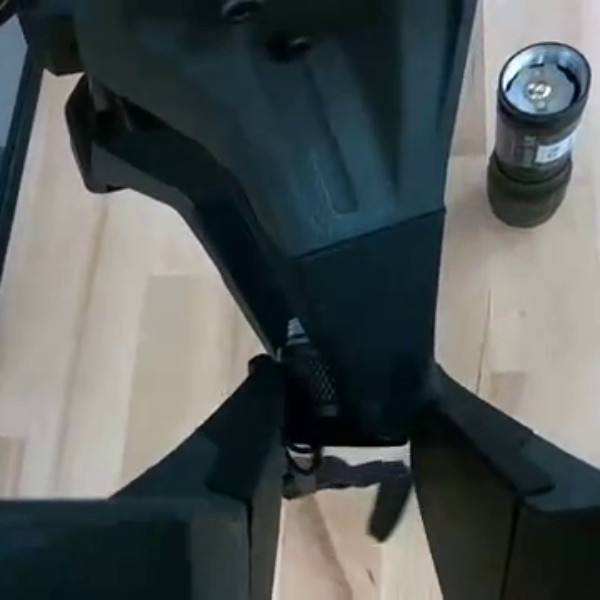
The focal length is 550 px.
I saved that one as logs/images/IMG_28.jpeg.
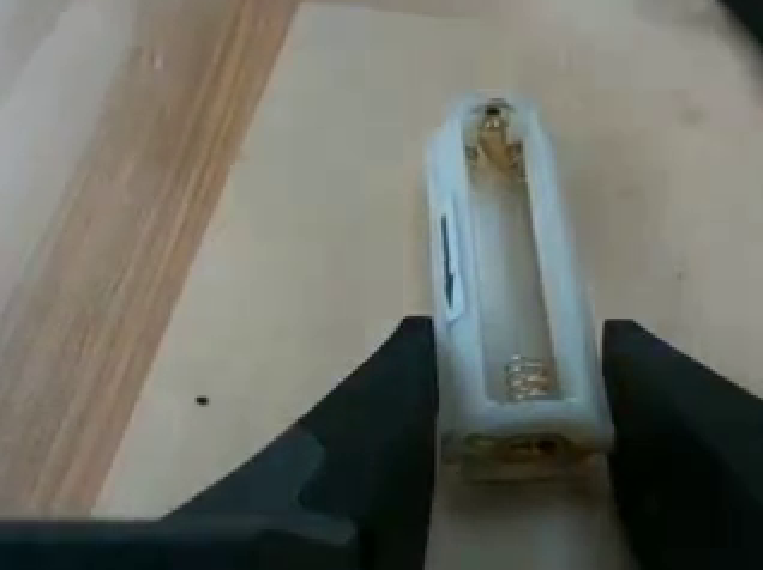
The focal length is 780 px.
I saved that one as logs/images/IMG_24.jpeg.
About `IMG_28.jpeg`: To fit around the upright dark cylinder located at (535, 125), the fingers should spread 1.1 in.
